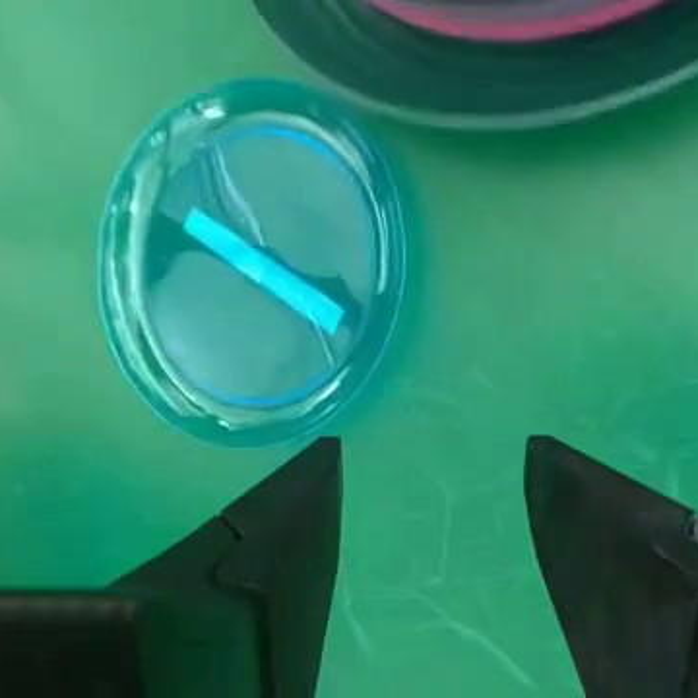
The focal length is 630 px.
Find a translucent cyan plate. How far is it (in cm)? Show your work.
Position in the image: (254, 260)
Opposite edges: (252, 80), (252, 444)
Apparent size = 444 - 80 = 364 px
Real size: about 16.4 cm
Distance from the camera = focal length * real size / apparent size = 630 * 16.4 / 364 = 28.4 cm
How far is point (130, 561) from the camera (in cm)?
32.0
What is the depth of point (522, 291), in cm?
23.6
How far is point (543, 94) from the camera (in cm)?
19.7
